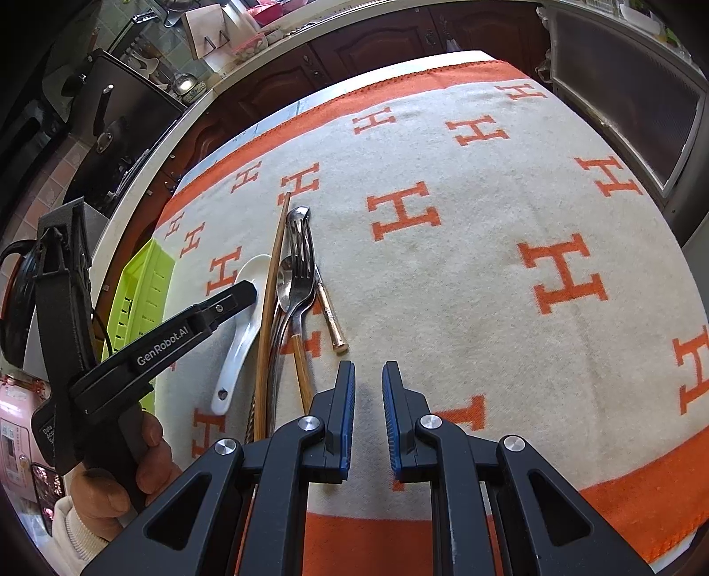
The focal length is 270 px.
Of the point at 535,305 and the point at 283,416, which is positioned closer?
the point at 535,305

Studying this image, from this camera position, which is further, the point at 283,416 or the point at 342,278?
the point at 342,278

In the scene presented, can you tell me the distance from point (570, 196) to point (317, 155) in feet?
0.80

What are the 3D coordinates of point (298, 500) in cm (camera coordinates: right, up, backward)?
(-1.6, -4.7, -5.1)

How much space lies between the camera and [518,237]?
14.4 cm

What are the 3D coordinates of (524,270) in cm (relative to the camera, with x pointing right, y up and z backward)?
(9.0, 1.9, -13.5)

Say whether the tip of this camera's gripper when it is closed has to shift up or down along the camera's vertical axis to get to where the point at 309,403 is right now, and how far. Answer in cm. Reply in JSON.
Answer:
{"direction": "down", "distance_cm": 2.1}

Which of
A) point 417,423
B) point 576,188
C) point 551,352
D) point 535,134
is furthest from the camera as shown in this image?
point 535,134

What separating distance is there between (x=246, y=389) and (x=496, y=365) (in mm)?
164

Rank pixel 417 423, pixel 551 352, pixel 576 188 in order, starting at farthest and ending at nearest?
pixel 576 188, pixel 551 352, pixel 417 423

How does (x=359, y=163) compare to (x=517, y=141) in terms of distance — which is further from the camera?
(x=359, y=163)

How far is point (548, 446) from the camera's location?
0.10m

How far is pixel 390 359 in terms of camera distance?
14.7cm

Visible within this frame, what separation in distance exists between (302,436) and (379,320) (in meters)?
0.10

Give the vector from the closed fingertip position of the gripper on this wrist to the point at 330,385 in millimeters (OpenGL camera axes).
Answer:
(-22, -11, -24)

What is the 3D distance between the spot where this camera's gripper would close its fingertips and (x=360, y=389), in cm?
2.1

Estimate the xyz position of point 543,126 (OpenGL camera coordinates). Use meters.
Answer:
(0.160, 0.161, -0.167)

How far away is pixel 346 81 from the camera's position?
1.151ft

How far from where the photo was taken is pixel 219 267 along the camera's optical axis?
0.24m

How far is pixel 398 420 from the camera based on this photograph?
0.08 meters

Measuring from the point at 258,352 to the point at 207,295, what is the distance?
0.373ft

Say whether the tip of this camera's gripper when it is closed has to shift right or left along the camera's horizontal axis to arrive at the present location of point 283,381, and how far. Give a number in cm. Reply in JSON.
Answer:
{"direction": "left", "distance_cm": 5.6}

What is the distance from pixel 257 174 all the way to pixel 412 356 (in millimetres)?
292

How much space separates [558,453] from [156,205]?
0.74 meters

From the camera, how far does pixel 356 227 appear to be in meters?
0.19

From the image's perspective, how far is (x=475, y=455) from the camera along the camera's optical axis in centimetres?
6.8

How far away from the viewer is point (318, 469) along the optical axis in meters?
0.06
